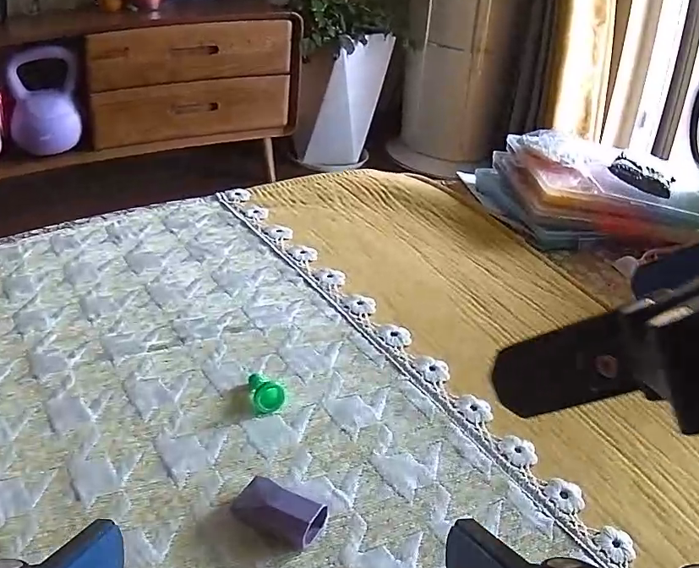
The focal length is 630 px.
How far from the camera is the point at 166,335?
353 millimetres

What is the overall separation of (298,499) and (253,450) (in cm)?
4.8

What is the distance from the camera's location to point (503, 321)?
40.5cm

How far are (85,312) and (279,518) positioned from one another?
0.645 ft

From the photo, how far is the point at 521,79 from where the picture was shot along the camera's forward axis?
1636 mm

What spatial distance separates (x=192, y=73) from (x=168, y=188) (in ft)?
1.028

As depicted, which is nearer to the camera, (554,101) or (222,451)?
(222,451)

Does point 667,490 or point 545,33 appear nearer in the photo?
point 667,490

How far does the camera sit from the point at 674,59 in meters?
1.621

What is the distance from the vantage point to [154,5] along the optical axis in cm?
141.6

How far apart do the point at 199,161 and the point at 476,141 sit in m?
0.777

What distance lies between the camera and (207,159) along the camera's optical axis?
5.585 feet

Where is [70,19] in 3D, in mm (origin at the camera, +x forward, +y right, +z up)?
(1344, -650, 667)

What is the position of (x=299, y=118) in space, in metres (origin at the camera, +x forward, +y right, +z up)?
(1.701, -0.129, 0.456)

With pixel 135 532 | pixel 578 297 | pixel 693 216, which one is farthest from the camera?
pixel 693 216

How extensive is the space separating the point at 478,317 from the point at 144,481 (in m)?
0.235

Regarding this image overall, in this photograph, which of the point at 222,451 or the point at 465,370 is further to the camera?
the point at 465,370

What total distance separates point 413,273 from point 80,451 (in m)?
0.254

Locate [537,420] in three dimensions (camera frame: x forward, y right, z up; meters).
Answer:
(0.329, 0.103, -0.071)

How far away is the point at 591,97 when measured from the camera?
5.168ft

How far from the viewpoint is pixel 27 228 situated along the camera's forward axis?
1.378 m

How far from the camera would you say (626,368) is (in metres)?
0.127

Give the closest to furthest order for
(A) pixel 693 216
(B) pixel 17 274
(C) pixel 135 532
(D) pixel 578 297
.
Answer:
(C) pixel 135 532 < (B) pixel 17 274 < (D) pixel 578 297 < (A) pixel 693 216
